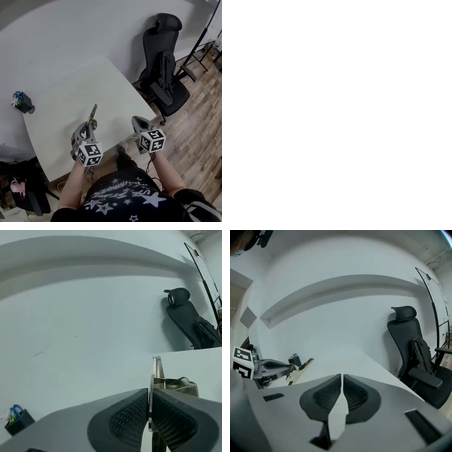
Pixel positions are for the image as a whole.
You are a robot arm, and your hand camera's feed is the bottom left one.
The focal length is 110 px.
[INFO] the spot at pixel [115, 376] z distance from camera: 58.9 centimeters
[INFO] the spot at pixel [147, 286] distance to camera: 81.8 centimeters
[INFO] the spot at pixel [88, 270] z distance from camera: 60.6 centimeters
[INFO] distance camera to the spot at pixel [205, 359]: 28.4 centimeters
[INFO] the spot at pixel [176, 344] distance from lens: 88.1 centimeters
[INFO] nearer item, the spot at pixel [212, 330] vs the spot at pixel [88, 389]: the spot at pixel [88, 389]
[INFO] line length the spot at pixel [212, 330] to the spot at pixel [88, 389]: 107.8 centimeters
